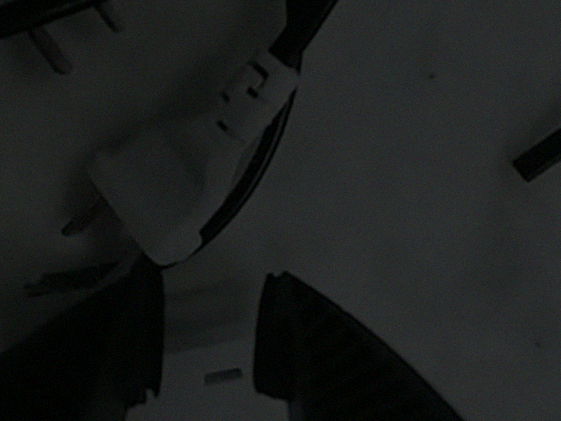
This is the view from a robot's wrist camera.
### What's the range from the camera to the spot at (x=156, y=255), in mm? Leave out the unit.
148

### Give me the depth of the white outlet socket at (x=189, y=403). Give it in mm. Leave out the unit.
158

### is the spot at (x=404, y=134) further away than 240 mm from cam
nope

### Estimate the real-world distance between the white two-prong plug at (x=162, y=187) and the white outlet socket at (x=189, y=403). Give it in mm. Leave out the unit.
43

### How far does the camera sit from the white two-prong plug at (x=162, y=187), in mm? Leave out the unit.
145

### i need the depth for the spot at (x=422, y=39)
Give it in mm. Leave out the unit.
152

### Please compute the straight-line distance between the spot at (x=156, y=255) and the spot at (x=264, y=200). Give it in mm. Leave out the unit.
25

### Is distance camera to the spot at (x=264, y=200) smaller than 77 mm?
nope

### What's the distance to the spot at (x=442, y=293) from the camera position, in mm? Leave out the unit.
168

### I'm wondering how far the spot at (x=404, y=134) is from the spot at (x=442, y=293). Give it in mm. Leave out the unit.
33

